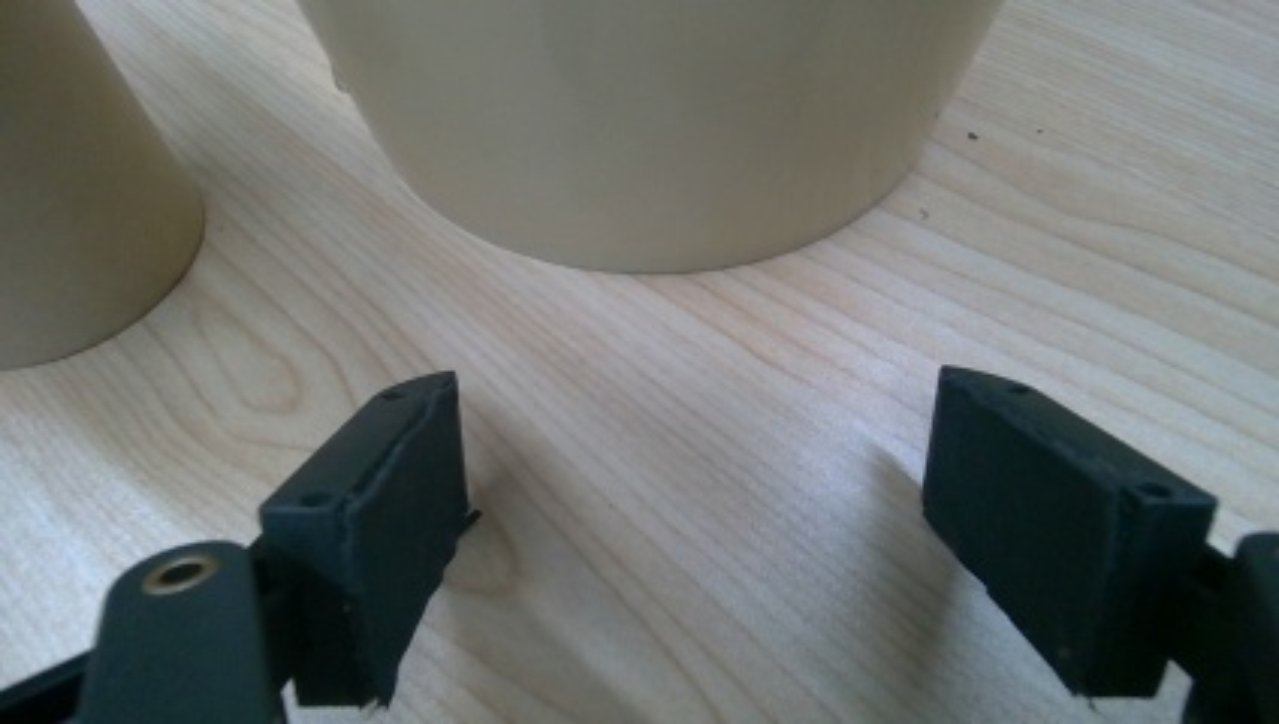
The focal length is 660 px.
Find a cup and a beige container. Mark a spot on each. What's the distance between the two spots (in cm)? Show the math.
Cup: at (73, 197), depth ≈ 10.4 cm
Beige container: at (650, 125), depth ≈ 9.4 cm
Offset across the image ≈ 9.2 cm
Depth offset = 10.4 - 9.4 = 1.0 cm
Straight-line distance = sqrt(offset across the image^2 + depth offset^2) = sqrt(9.2^2 + 1.0^2) = 9.3 cm
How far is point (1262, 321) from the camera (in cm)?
12.2
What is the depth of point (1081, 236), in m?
0.132
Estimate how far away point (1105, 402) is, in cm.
11.3
